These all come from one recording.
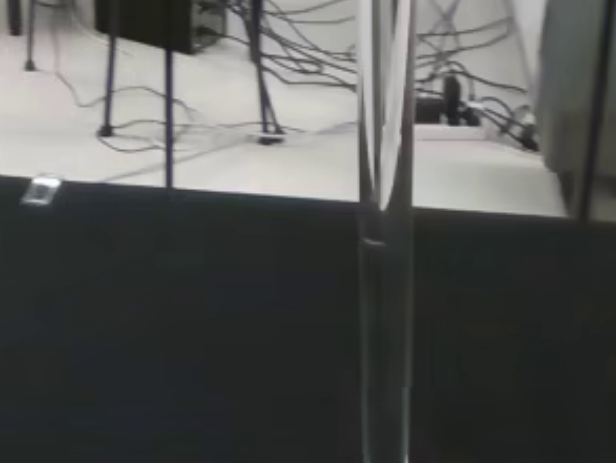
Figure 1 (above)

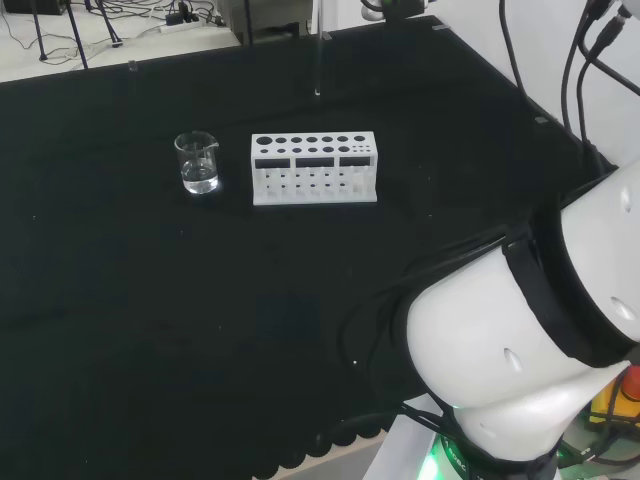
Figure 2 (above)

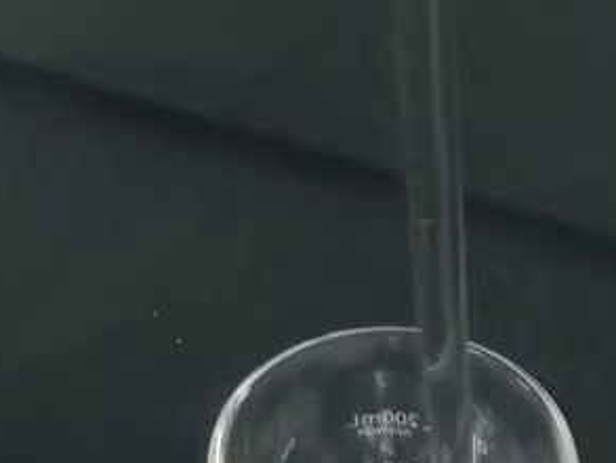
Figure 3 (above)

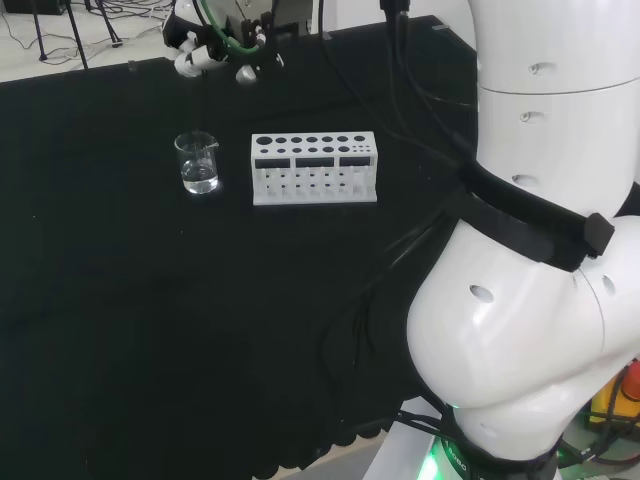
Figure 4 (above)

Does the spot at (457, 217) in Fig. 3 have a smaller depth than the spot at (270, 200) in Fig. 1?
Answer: Yes.
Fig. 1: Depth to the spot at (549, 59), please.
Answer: 2.40 m.
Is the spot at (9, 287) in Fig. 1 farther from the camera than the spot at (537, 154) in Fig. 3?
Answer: Yes.
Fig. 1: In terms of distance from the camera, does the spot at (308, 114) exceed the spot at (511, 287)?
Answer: Yes.
